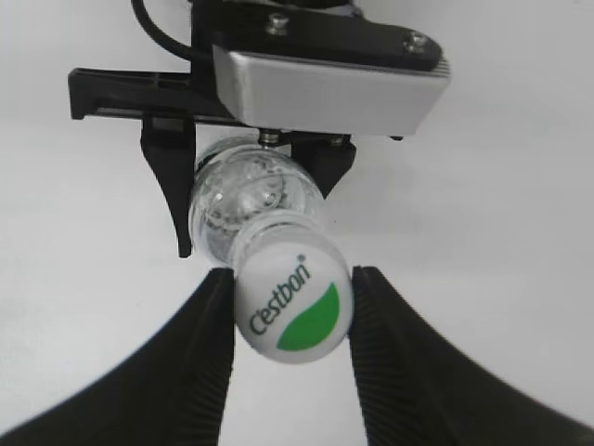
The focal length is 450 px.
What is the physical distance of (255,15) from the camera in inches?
5.10

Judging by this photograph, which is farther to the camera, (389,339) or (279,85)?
(279,85)

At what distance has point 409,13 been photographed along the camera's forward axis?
284 millimetres

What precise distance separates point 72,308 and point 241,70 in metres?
0.238

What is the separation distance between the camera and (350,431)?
33.9 centimetres

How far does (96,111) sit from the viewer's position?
20.3 centimetres

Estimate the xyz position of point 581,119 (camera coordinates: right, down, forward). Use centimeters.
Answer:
(19.1, -5.8, 31.1)

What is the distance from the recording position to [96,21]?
261 mm

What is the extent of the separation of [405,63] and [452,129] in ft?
0.598

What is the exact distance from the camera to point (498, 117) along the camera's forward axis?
304mm

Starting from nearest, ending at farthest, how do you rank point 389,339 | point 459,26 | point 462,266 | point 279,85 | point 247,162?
point 389,339 < point 279,85 < point 247,162 < point 459,26 < point 462,266

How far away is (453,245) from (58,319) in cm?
26.7

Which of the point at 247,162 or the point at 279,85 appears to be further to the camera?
the point at 247,162

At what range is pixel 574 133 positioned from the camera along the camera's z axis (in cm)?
31.2

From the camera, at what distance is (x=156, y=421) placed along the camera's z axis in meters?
0.061

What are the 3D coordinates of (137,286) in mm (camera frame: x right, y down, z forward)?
(-105, 52, 296)

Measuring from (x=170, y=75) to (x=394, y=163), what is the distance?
15.7cm
